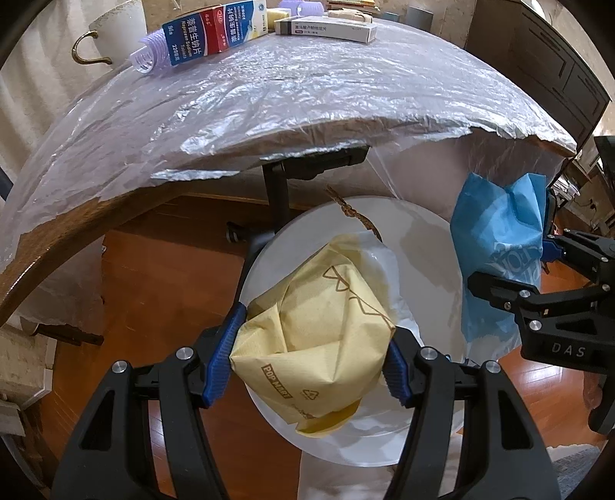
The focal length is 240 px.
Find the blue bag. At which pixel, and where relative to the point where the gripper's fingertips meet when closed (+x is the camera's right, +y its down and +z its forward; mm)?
(499, 250), offset (114, -35, -27)

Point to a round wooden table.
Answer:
(50, 246)

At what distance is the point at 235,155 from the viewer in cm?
7.0

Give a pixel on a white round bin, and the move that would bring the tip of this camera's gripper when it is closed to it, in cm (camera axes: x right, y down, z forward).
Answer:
[430, 250], offset (15.1, -3.6, 12.9)

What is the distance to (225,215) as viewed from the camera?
1.06 metres

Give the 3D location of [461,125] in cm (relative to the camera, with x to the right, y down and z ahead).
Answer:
(7.6, -6.2, 8.5)

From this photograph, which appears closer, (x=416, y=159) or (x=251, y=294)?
(x=251, y=294)

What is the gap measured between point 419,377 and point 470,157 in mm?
489

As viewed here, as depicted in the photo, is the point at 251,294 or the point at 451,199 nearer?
the point at 251,294

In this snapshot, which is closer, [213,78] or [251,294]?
[213,78]

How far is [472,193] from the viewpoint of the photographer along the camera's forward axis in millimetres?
126

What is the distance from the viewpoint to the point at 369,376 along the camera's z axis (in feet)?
0.26

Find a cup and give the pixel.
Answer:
[115, 30]

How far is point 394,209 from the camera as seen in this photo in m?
0.25

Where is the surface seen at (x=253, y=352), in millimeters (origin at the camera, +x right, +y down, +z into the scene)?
(-20, 39, 83)

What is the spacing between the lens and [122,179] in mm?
63

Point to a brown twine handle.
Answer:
(352, 212)

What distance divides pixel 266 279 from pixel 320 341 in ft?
0.46

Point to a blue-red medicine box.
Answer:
[215, 30]

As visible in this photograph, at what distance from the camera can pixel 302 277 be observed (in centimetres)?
10.6

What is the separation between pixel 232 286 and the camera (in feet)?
3.04

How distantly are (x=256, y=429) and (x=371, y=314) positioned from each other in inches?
37.35

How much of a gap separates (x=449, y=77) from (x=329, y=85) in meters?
0.11
